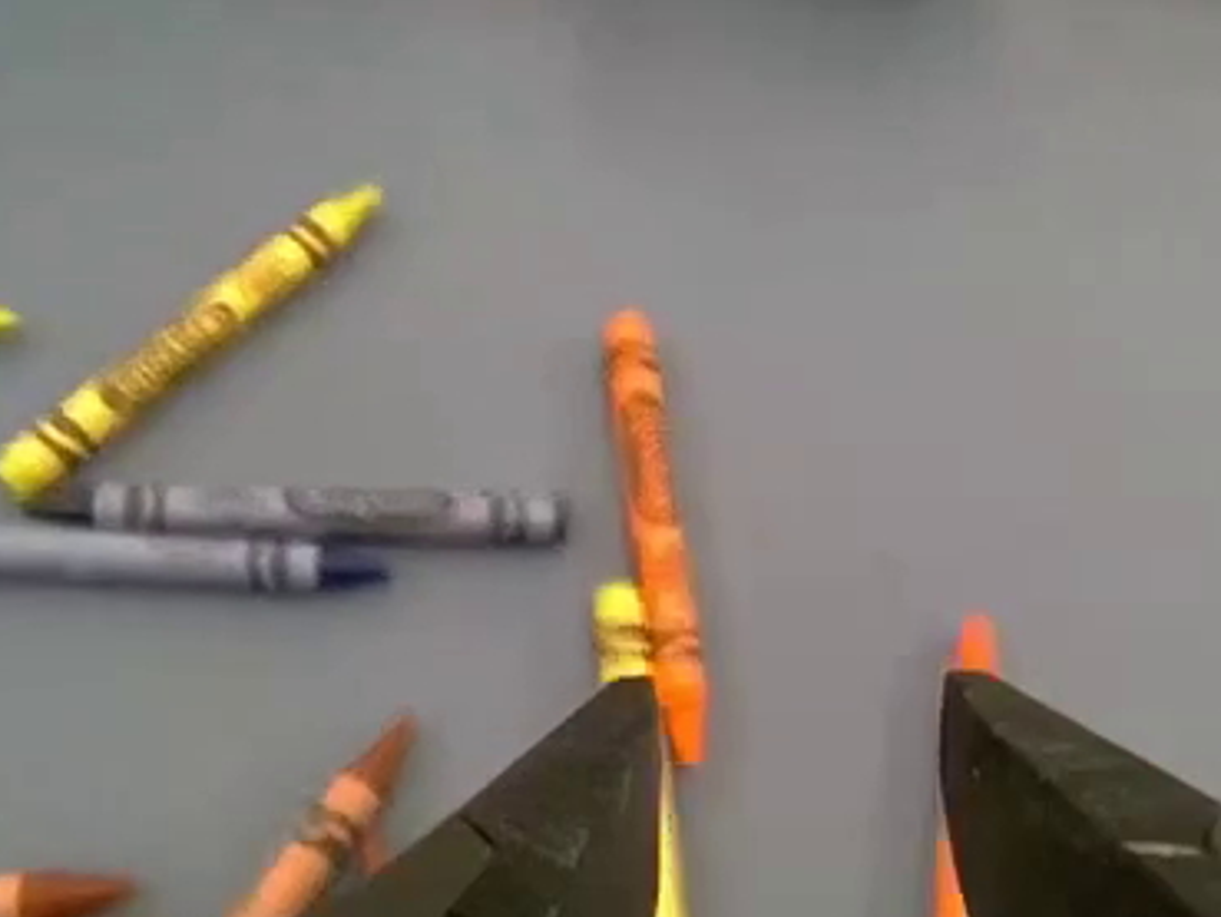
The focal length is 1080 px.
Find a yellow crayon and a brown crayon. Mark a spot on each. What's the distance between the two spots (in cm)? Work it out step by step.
Yellow crayon: pixel (289, 259), depth ≈ 20.8 cm
Brown crayon: pixel (342, 816), depth ≈ 16.4 cm
Offset in the image plane ≈ 10.0 cm
Depth offset = 20.8 − 16.4 = 4.4 cm
Total distance = √(offset in the image plane² + depth offset²) = √(10.0² + 4.4²) = 10.9 cm
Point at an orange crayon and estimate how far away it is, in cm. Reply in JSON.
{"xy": [627, 332], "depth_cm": 21.5}
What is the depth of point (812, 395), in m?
0.23
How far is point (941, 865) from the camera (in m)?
0.18
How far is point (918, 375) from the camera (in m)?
0.23
